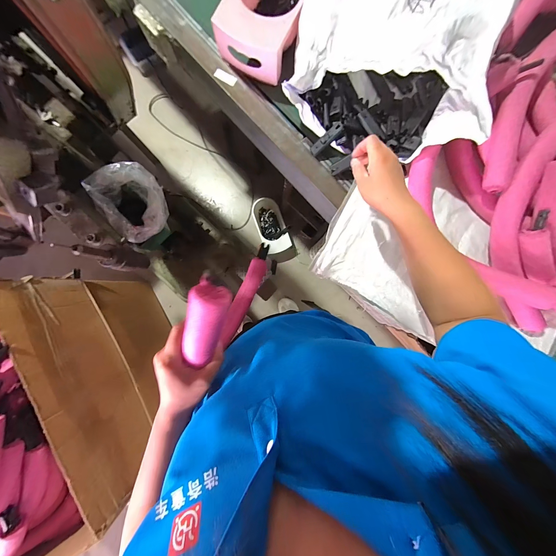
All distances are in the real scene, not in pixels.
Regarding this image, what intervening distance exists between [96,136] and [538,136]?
3.574 feet

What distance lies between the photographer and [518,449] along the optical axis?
0.148m

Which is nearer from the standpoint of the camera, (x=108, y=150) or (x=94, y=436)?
(x=94, y=436)

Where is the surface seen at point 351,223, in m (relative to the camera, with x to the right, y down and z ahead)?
(0.163, -0.121, 0.537)

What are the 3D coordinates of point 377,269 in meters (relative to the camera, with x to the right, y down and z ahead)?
(0.218, -0.019, 0.528)

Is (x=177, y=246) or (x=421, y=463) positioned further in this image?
(x=177, y=246)

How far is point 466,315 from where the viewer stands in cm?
33.9

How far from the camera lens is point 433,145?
48.5 centimetres

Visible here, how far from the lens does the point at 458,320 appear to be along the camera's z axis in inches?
13.80

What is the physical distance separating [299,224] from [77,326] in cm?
105.1

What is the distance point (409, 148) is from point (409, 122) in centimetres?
5.1

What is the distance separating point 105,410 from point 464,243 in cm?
106.8

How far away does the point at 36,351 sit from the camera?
621mm

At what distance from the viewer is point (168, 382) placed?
0.306 m

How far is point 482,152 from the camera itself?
514mm

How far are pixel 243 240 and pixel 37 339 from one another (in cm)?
91.5

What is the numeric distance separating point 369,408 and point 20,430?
0.819 meters

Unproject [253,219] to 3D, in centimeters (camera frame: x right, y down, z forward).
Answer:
(-13.2, -31.2, 129.6)

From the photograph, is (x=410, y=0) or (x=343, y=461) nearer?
(x=343, y=461)

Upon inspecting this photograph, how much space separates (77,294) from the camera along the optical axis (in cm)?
81.8

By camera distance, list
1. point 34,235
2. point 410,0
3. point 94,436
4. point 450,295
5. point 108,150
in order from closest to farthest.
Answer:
point 34,235
point 450,295
point 410,0
point 94,436
point 108,150

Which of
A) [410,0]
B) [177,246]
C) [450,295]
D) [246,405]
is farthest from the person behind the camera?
[177,246]

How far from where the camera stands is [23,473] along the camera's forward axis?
0.557m
